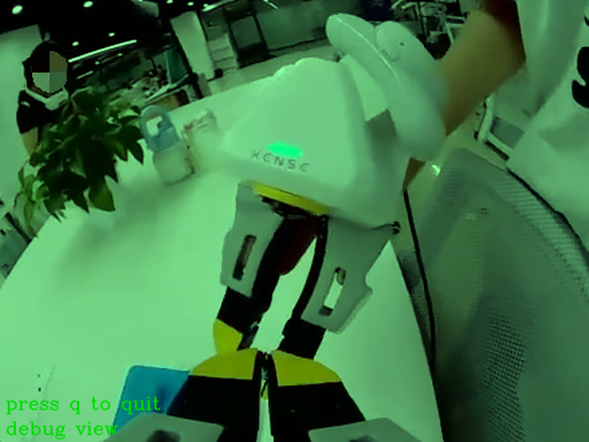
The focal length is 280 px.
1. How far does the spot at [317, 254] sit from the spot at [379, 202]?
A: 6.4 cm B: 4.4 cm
A: 6.4 cm
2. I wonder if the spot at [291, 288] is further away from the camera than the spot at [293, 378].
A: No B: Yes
B: Yes
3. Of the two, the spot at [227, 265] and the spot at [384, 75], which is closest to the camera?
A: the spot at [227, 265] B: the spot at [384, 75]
B: the spot at [384, 75]
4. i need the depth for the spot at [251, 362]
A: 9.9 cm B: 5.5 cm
A: 9.9 cm
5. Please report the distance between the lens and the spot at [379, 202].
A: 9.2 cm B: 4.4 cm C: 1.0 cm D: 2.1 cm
A: 9.2 cm
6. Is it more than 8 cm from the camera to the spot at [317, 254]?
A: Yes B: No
A: Yes
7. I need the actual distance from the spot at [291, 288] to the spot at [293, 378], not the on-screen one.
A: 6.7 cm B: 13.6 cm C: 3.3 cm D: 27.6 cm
D: 27.6 cm
